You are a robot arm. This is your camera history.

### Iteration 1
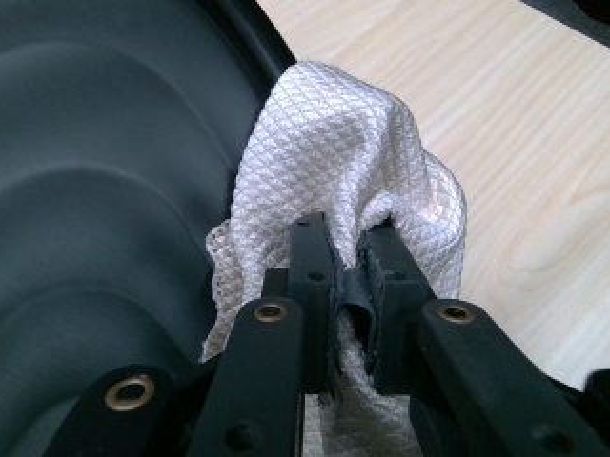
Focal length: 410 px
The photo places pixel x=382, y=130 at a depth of 10 cm.
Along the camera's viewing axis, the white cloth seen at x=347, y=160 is 10 cm out.
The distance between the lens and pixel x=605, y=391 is 6 cm.

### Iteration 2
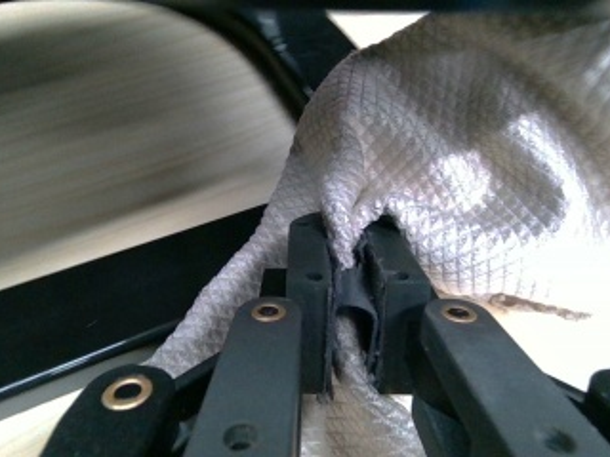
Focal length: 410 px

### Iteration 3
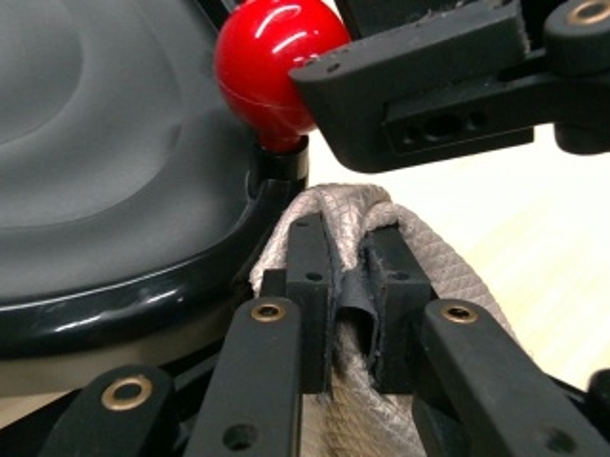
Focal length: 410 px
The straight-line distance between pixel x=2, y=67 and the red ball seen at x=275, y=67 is 8 cm.
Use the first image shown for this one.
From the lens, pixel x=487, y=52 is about 35 cm away.
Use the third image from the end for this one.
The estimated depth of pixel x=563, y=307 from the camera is 27 cm.

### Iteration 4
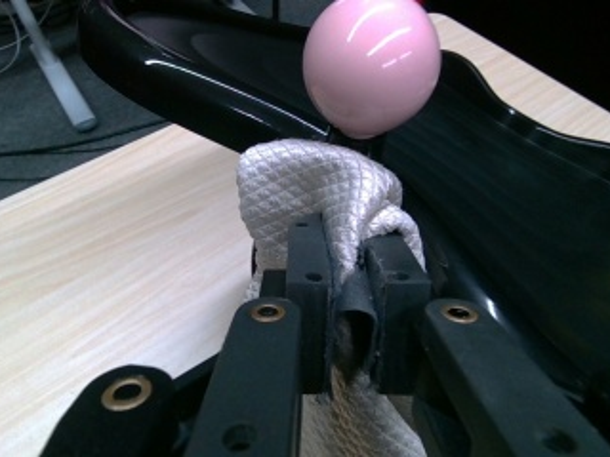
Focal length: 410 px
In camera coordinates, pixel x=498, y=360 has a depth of 6 cm.
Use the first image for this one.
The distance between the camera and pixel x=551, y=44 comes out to 35 cm.
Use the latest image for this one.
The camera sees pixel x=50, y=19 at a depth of 160 cm.
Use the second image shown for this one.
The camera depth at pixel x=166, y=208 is 14 cm.
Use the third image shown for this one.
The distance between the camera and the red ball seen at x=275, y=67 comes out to 8 cm.
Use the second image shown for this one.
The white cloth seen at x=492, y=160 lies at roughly 9 cm from the camera.
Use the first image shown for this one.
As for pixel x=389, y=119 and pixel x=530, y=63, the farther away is pixel x=530, y=63.
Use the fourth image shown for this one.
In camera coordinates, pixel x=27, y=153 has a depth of 121 cm.
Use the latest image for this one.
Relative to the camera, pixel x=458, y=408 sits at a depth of 6 cm.
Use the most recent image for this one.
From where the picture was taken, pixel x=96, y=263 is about 34 cm away.
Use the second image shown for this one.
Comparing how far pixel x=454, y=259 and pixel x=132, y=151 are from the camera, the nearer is pixel x=454, y=259.
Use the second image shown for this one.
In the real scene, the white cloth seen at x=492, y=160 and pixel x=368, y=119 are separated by 3 cm, point to point.
